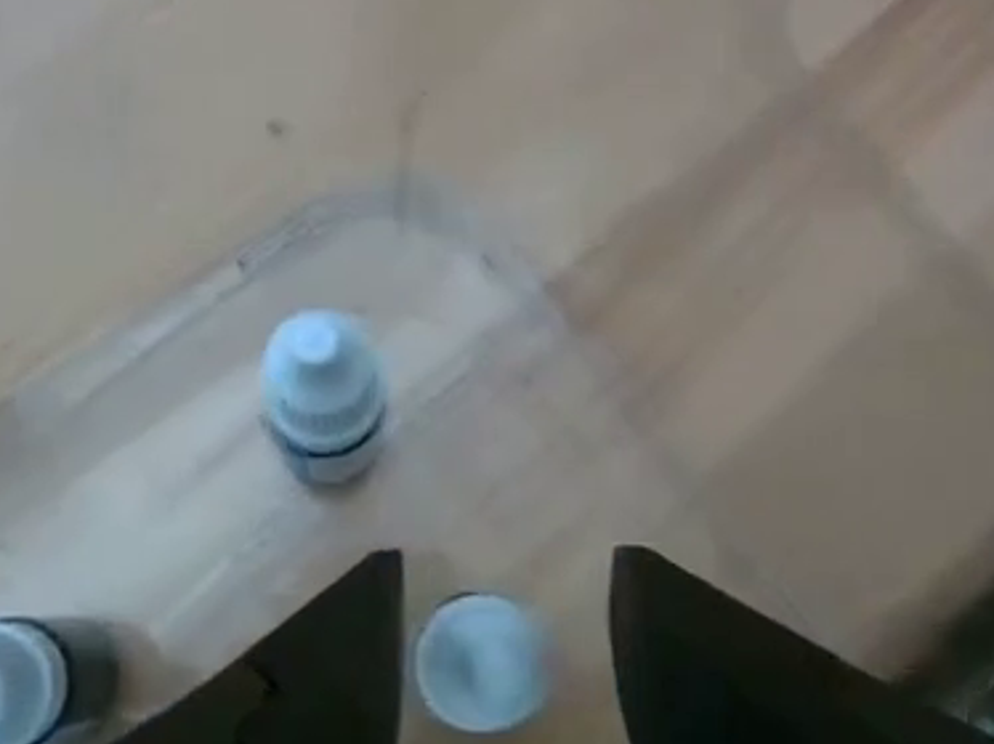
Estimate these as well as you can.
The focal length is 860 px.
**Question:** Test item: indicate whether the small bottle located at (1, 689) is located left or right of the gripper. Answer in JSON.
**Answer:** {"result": "left"}

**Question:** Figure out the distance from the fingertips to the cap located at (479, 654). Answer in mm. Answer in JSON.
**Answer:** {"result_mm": 9}

